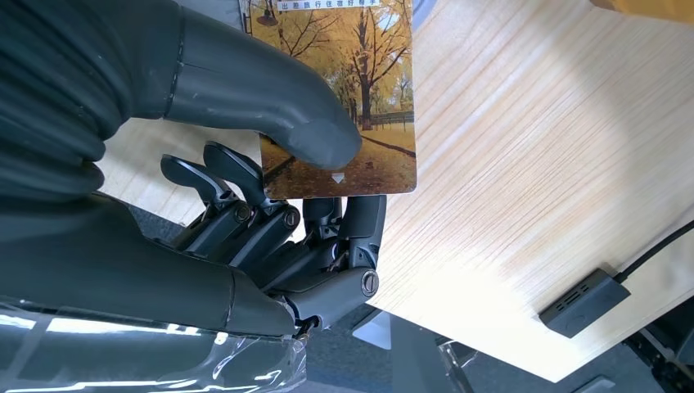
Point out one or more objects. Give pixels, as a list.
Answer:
- card [353,90]

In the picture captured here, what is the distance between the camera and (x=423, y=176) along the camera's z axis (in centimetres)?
28.5
